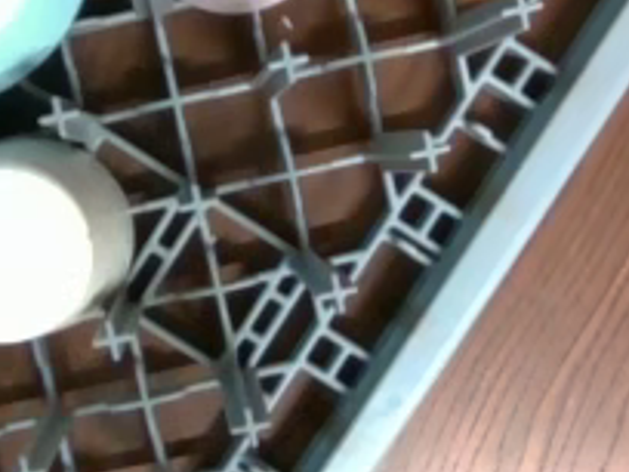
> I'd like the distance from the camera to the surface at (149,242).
Approximately 39.5 cm.
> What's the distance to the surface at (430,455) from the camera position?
Approximately 43.6 cm.
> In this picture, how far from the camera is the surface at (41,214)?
Approximately 30.1 cm.
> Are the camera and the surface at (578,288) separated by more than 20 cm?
Yes.
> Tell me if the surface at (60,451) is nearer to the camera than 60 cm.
Yes.
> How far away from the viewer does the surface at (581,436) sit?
Approximately 44.4 cm.
